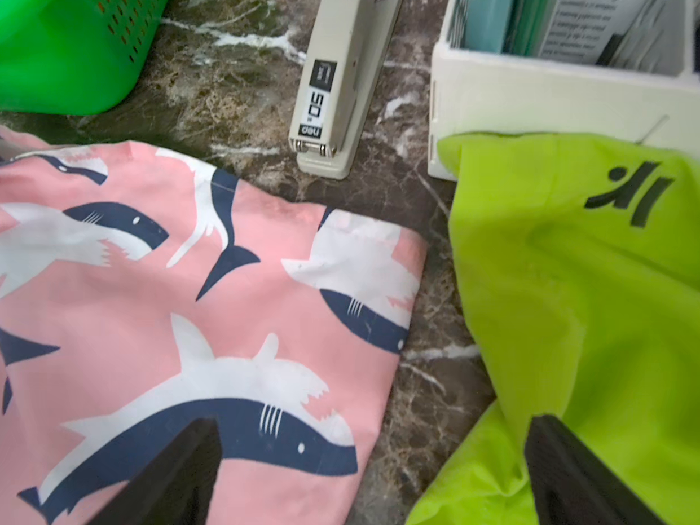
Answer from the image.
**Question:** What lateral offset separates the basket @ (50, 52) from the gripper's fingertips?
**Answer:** Left: 0.174 m.

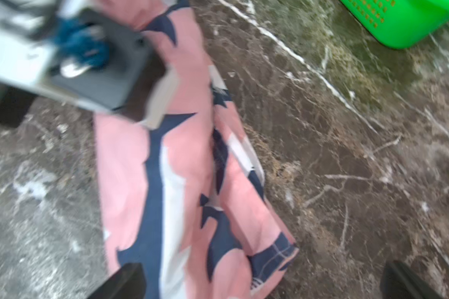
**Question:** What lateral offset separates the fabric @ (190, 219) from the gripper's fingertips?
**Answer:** Left: 0.043 m.

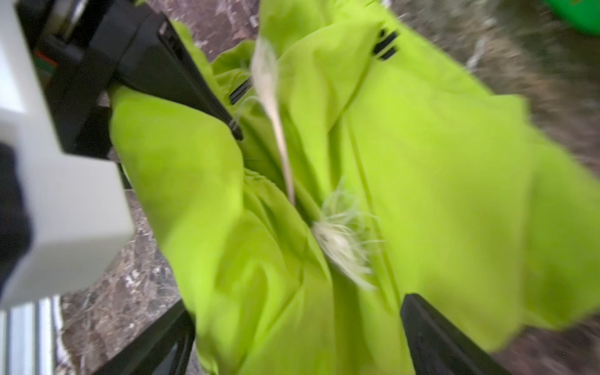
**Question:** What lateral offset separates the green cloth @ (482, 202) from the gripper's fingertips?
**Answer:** Right: 0.118 m.

